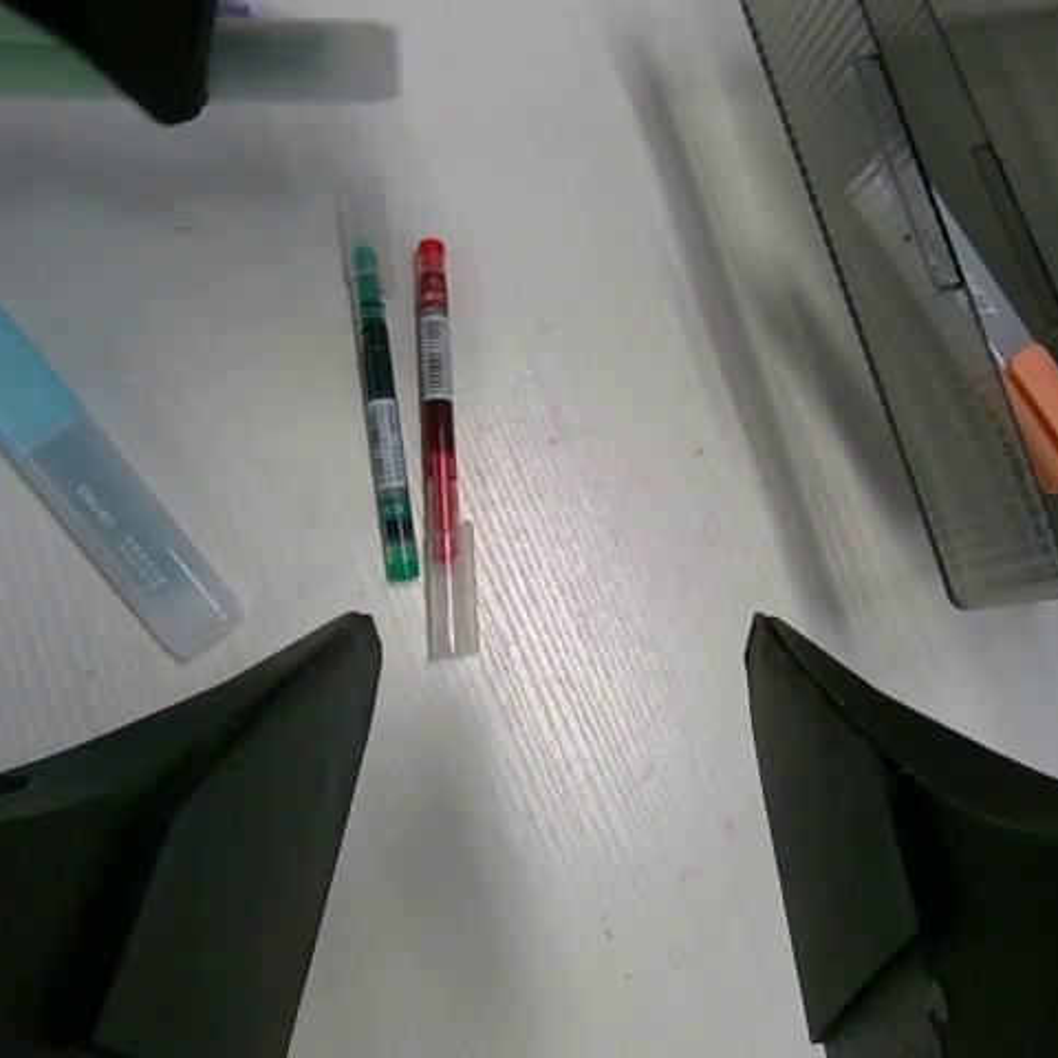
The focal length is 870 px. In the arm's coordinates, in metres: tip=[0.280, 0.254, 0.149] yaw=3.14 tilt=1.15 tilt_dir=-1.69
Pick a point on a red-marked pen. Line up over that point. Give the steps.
Red-marked pen: pixel (452, 622)
Spot straight below the gripper: (471, 692)
Gap right in the image ≈ -0.007 m
Gap up in the image ≈ 0.021 m
Image right, in the arm's axes = (cos(yaw), sin(yaw)) = (cos(3.14), sin(3.14)) = (-1.000, 0.002)
Image up, in the arm's axes = (-sin(yaw), cos(yaw)) = (-0.002, -1.000)
Move = gap right × image right + gap up × image up = -0.007 × (-1.000, 0.002) + 0.021 × (-0.002, -1.000) = (0.007, -0.021) m
Goal = tip + move = (0.280, 0.254) + (0.007, -0.021) = (0.287, 0.233) m
Distance to move = √(0.007² + (-0.021)²) = 0.022 m
Already lined up (within 0.02 m)? 0.022 ≥ 0.02, so no
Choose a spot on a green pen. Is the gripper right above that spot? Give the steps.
Green pen: pixel (364, 270)
Spot straight below the gripper: (471, 692)
Gap right in the image ≈ -0.042 m
Gap up in the image ≈ 0.136 m
Image right, in the arm's axes = (cos(yaw), sin(yaw)) = (cos(3.14), sin(3.14)) = (-1.000, 0.002)
Image up, in the arm's axes = (-sin(yaw), cos(yaw)) = (-0.002, -1.000)
Move = gap right × image right + gap up × image up = -0.042 × (-1.000, 0.002) + 0.136 × (-0.002, -1.000) = (0.042, -0.136) m
Goal = tip + move = (0.280, 0.254) + (0.042, -0.136) = (0.322, 0.118) m
Distance to move = √(0.042² + (-0.136)²) = 0.142 m
Lined up (within 0.02 m)? 0.142 ≥ 0.02, so no
